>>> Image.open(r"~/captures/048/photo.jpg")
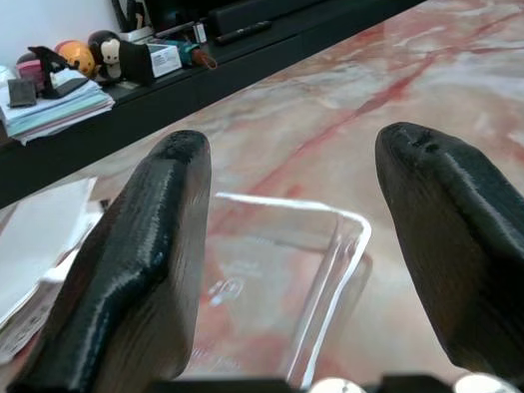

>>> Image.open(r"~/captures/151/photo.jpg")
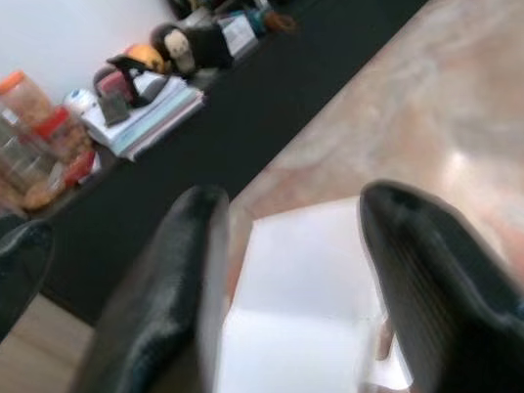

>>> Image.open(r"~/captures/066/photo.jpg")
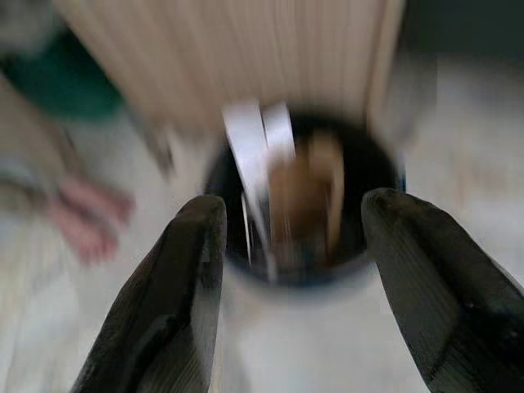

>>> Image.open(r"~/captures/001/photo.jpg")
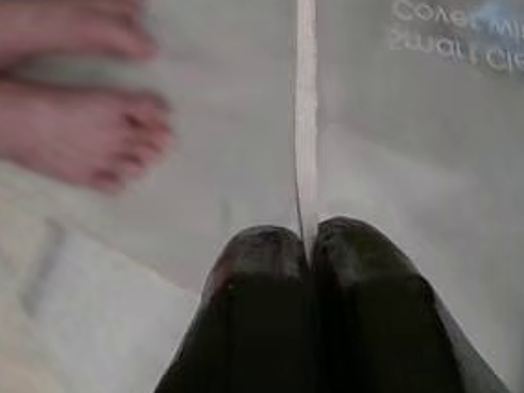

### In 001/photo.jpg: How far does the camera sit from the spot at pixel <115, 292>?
~69.3 centimeters

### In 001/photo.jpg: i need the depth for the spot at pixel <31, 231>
~71.0 centimeters

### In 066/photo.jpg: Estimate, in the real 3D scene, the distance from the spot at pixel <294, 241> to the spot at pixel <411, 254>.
~59.3 centimeters

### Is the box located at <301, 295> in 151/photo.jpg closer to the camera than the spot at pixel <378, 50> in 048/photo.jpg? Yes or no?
Yes

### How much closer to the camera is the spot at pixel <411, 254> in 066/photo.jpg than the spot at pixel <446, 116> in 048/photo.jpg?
22.4 centimeters

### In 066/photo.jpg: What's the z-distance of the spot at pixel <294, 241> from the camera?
~65.7 centimeters

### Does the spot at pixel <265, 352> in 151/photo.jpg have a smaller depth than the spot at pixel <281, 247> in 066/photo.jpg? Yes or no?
Yes

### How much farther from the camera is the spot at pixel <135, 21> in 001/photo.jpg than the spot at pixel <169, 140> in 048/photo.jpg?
60.0 centimeters

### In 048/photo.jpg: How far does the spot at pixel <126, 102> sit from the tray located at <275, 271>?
~86.8 centimeters

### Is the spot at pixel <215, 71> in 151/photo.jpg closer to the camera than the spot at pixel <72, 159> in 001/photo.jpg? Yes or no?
No

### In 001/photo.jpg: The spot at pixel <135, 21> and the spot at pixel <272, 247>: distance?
~63.4 centimeters

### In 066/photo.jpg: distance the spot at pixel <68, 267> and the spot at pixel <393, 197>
~94.3 centimeters

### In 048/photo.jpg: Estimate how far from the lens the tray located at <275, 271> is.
~20.5 centimeters

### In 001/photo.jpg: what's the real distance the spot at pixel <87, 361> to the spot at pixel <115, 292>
~7.0 centimeters

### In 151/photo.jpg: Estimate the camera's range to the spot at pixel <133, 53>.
~109.7 centimeters

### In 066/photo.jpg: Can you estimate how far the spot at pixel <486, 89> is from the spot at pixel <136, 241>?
~97.3 centimeters

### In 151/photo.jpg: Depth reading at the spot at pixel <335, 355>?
~14.7 centimeters

